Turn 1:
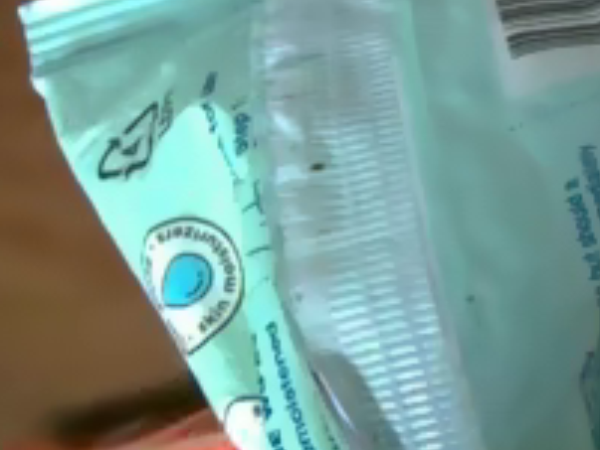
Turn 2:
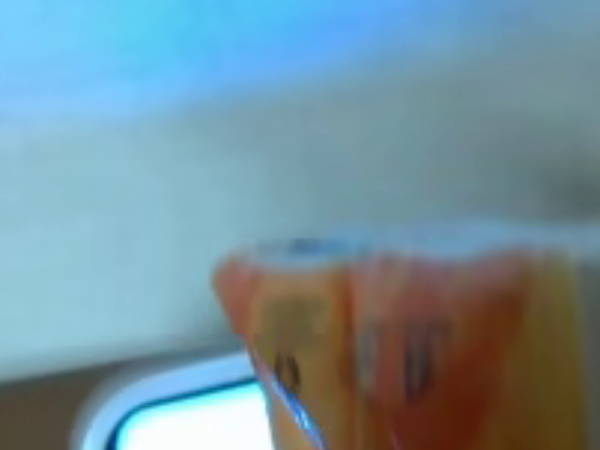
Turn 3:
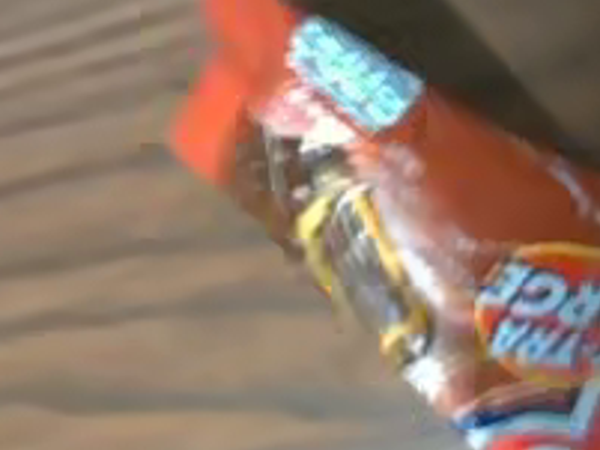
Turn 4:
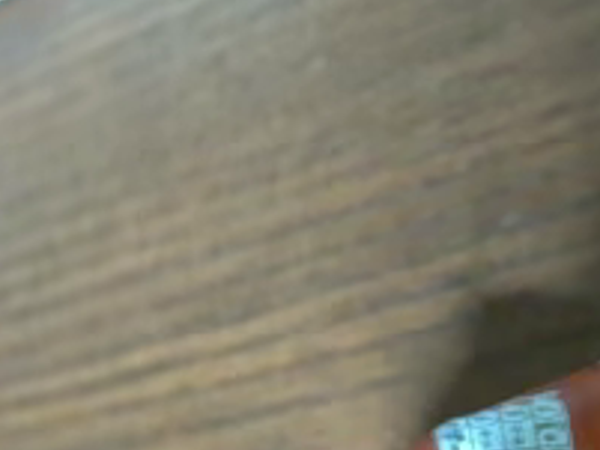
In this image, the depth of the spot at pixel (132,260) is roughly 223mm.
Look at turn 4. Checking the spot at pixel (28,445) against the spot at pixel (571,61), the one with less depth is the spot at pixel (571,61).
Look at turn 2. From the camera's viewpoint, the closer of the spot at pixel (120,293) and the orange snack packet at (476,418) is the orange snack packet at (476,418).
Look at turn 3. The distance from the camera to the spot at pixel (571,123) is 164mm.
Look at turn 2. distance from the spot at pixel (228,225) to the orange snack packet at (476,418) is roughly 272mm
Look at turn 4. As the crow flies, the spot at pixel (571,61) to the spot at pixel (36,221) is 127mm.
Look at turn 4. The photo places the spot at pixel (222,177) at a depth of 217mm.
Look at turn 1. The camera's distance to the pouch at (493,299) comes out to 68mm.
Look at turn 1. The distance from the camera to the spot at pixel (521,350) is 67mm.
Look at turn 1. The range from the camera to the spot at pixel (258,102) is 79mm.
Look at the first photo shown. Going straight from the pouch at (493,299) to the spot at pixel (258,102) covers 25mm.
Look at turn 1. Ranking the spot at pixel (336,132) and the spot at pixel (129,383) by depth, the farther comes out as the spot at pixel (129,383).
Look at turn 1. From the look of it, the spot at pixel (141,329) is 223mm from the camera.
